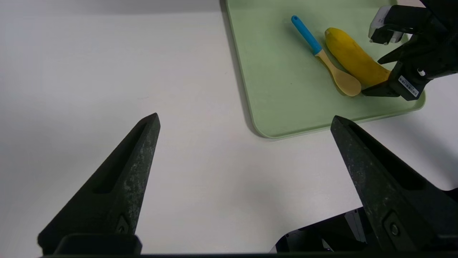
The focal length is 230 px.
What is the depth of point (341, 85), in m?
0.407
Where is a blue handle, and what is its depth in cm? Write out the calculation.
Pixel: (296, 20)
Opposite edges: (294, 15), (318, 52)
Span in the image = √((318 − 294)² + (52 − 15)²) = 44 px
Actual span ≈ 7.6 cm
Depth = focal length × actual span ÷ span in the image = 230 × 7.6 ÷ 44 = 39.7 cm
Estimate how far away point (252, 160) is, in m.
0.350
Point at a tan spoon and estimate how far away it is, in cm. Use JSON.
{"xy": [347, 82], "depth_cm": 41.1}
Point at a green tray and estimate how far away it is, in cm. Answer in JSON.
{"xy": [296, 101], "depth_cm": 38.6}
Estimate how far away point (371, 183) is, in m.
0.092
